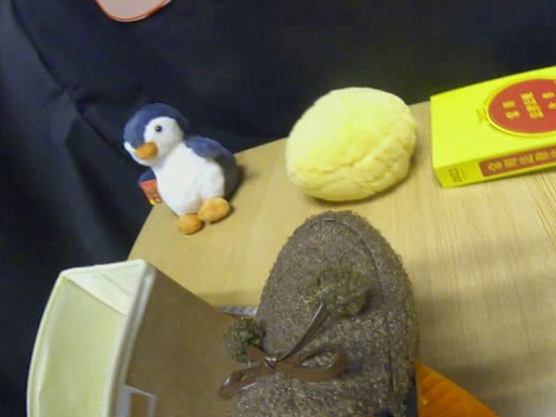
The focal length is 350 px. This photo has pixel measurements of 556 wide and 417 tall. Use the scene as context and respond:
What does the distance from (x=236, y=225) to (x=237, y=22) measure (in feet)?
1.40

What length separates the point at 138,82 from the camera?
2.719 ft

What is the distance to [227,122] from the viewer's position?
0.83 meters

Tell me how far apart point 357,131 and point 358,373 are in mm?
323

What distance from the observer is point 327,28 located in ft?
1.77

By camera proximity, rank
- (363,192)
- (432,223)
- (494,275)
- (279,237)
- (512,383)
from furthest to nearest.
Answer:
(279,237), (363,192), (432,223), (494,275), (512,383)

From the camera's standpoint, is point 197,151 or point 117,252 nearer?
point 197,151

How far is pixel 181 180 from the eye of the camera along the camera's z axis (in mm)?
554

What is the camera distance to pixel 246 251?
0.50 metres

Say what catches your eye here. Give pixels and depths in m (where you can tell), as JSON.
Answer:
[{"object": "storage box", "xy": [101, 381]}, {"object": "brown fuzzy shoe", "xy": [328, 327], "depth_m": 0.129}, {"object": "plush penguin", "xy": [182, 165], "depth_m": 0.548}, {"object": "yellow book", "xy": [540, 121], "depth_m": 0.313}, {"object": "yellow bun-shaped cushion", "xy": [350, 143], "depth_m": 0.383}]

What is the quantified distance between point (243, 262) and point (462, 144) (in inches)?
13.13

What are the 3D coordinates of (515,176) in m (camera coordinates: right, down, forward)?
(0.265, -0.046, 0.338)

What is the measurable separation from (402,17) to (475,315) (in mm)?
515

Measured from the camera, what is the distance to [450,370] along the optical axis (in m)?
0.25

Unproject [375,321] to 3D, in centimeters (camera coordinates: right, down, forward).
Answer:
(3.5, 4.9, 12.5)

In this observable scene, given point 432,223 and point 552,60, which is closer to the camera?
point 432,223

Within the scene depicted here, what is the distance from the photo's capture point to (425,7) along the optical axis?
0.45 m

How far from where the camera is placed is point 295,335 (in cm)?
13.3
